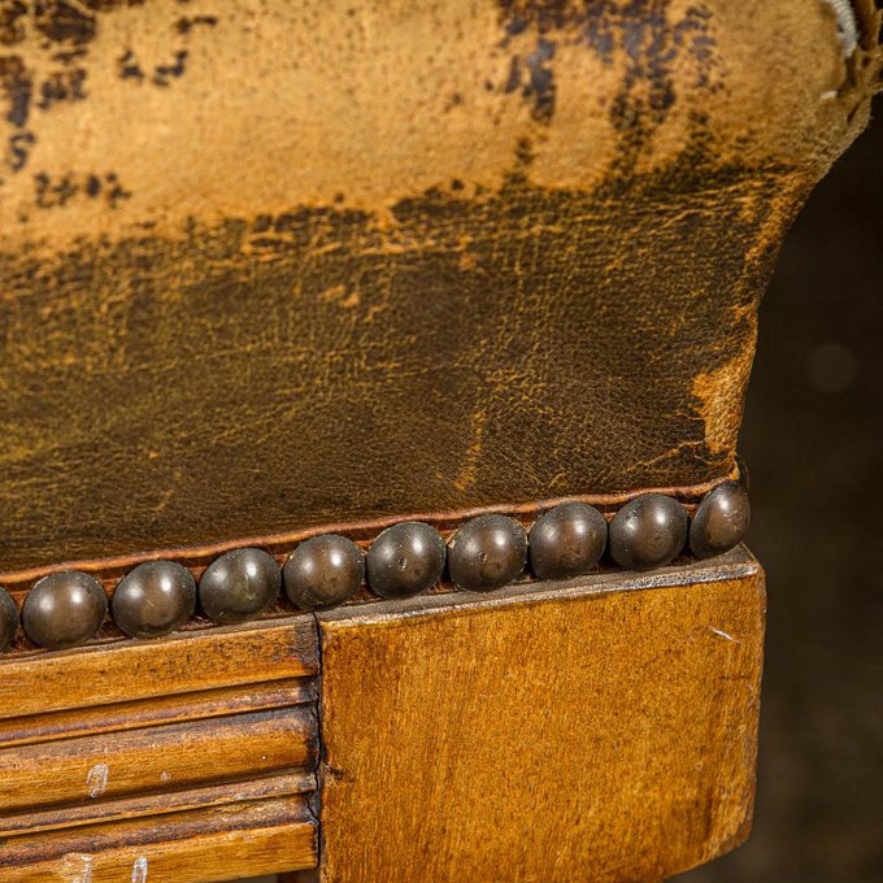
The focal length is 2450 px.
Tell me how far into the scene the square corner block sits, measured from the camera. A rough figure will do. 0.29 meters.
